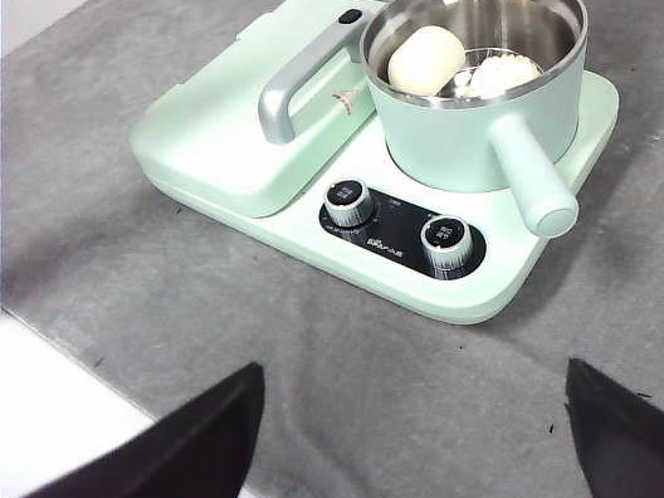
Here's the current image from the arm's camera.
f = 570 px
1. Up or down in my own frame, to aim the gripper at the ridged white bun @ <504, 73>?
You'd move up.
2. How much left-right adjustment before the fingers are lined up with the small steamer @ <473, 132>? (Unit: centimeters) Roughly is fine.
From here, 4 cm right.
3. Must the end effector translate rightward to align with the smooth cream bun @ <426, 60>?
yes
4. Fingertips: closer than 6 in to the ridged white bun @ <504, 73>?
no
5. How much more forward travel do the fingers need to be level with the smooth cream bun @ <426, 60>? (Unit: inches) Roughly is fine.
13 in in the pointing direction.
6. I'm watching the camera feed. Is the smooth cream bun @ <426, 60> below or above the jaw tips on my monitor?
In the photo, the smooth cream bun @ <426, 60> is above the jaw tips.
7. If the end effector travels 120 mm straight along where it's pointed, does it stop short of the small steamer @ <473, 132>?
yes
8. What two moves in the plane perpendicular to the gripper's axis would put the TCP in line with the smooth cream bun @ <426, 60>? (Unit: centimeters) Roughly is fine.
Move 1 cm right and 5 cm up.
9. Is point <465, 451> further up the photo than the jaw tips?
No.
